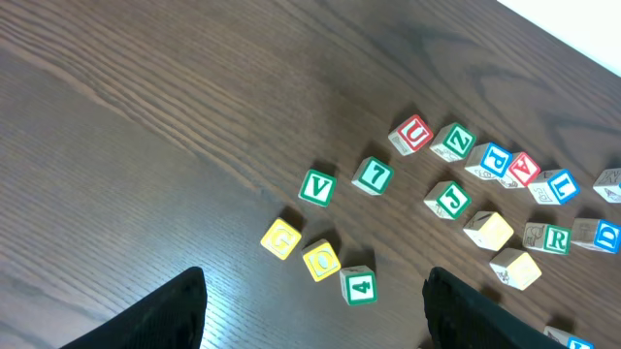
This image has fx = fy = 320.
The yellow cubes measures 3 centimetres across.
